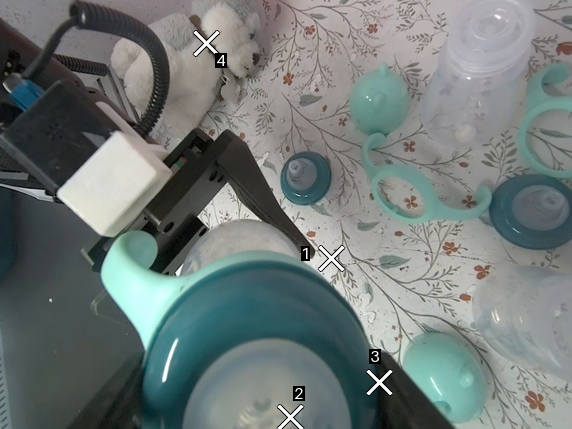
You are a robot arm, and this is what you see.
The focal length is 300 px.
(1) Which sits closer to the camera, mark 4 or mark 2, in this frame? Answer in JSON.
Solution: {"estimate": "mark 2"}
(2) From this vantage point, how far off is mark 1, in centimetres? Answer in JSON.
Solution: {"estimate_cm": 37.6}
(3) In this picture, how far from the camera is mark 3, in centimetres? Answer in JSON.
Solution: {"estimate_cm": 9.3}
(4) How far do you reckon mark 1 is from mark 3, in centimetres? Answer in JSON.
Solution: {"estimate_cm": 28.5}
